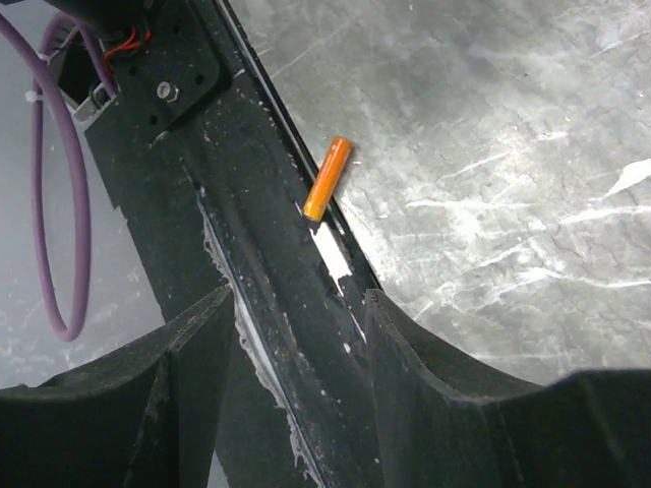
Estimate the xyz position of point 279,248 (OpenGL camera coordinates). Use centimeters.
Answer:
(-2.5, -0.2, -23.6)

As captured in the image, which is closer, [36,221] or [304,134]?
[304,134]

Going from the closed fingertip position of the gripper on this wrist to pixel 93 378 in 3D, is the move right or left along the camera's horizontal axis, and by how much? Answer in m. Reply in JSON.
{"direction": "left", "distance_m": 0.030}

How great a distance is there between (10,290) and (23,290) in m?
0.02

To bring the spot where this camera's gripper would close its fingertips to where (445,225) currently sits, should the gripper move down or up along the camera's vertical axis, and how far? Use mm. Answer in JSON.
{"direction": "up", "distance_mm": 27}

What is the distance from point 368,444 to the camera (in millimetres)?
209

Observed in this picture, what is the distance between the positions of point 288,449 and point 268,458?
13mm

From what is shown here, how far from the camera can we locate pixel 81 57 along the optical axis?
0.30 meters

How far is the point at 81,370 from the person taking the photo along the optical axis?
0.08m

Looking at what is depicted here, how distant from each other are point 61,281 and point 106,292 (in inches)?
1.84

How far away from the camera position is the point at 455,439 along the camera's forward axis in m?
0.05

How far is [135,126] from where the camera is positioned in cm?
27.9

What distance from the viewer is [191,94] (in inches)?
10.15

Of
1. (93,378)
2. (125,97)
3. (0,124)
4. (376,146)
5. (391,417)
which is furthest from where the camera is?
(0,124)

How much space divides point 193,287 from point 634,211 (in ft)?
0.71

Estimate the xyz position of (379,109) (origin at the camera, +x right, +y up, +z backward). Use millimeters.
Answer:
(27, 67, -220)

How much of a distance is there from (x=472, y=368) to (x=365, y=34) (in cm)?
19.6

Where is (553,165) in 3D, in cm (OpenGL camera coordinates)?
(9.6, 3.3, -18.7)

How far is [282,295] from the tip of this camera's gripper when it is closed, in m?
0.09

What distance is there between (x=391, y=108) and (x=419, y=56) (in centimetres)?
2.8

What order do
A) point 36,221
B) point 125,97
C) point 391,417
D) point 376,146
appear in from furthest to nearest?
point 36,221
point 125,97
point 376,146
point 391,417

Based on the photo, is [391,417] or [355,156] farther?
[355,156]

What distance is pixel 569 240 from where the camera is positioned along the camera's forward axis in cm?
18.3

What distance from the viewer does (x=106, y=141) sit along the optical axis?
29.1 cm

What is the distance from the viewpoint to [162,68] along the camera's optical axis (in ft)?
0.88

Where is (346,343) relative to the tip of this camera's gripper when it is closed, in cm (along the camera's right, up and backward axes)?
(2.0, -3.1, -6.9)

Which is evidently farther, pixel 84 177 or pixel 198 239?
pixel 84 177
